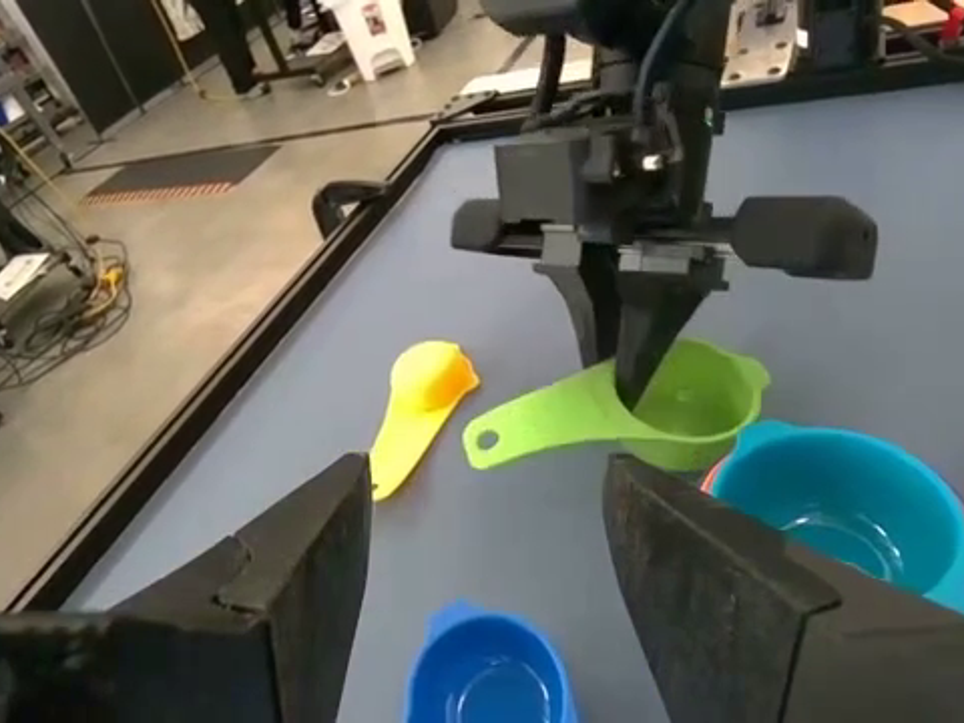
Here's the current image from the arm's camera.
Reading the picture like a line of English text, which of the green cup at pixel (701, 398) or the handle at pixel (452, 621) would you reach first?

The handle.

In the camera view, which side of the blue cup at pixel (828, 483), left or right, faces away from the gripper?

Right.

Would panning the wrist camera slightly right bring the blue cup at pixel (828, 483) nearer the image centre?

Yes.

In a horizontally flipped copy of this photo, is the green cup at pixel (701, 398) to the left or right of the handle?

Left.

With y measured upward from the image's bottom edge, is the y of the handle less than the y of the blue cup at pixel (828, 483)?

Yes.

